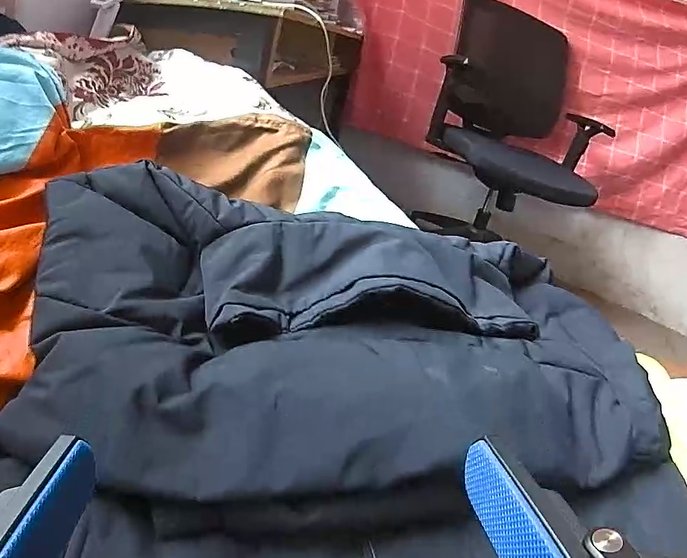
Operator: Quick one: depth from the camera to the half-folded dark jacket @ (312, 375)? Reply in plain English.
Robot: The distance between the lens and the half-folded dark jacket @ (312, 375) is 0.255 metres.
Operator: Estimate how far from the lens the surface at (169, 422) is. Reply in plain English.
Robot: The surface at (169, 422) sits 0.223 metres from the camera.
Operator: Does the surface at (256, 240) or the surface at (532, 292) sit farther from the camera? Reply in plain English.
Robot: Checking the surface at (256, 240) against the surface at (532, 292), the farther from the camera turns out to be the surface at (532, 292).
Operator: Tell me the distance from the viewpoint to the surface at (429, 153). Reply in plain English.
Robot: Seen from the camera, the surface at (429, 153) lies at a depth of 1.793 metres.
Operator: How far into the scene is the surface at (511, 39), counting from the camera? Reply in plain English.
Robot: From the lens, the surface at (511, 39) is about 1.385 metres away.
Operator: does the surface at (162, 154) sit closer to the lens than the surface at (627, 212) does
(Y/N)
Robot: Y
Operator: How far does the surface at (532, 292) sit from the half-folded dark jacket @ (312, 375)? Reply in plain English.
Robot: From the half-folded dark jacket @ (312, 375) to the surface at (532, 292) it is 0.267 metres.
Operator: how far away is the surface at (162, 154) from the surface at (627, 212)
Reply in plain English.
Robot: As the crow flies, the surface at (627, 212) to the surface at (162, 154) is 1.875 metres.
